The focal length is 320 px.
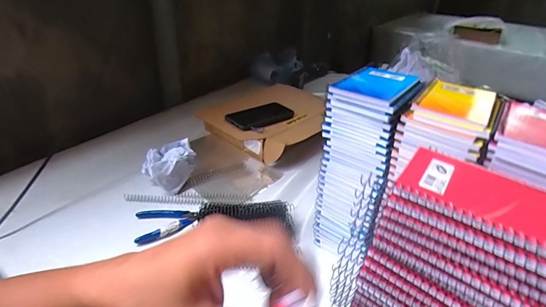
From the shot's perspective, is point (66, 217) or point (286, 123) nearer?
point (66, 217)

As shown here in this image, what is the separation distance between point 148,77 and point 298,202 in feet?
2.128

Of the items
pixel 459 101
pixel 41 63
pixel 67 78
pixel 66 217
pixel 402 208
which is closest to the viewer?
pixel 402 208

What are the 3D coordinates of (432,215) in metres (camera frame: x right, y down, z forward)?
(0.120, 0.047, 0.245)

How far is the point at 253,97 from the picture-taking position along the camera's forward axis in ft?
2.849

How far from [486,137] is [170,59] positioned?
91.2cm

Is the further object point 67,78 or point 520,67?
point 520,67

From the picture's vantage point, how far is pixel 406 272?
283mm

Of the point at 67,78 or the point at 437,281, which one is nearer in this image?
the point at 437,281

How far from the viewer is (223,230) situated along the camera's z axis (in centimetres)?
18.5

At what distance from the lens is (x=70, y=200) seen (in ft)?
1.990

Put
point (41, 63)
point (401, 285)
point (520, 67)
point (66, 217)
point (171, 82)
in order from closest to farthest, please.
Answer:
point (401, 285) → point (66, 217) → point (41, 63) → point (171, 82) → point (520, 67)

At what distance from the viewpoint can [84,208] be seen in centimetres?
59.9

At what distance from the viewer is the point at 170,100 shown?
3.632 ft

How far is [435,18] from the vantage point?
2.315m

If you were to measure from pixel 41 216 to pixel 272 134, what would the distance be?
471 mm

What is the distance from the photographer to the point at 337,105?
0.430m

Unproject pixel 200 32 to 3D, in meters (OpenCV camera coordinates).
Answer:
(-0.234, -0.391, 1.046)

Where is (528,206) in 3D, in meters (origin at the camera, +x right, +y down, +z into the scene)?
(0.192, 0.040, 0.243)

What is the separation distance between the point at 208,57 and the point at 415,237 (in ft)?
3.265

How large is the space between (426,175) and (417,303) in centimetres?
11.3

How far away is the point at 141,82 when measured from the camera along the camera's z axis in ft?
3.190

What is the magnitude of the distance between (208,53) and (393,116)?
2.808 feet
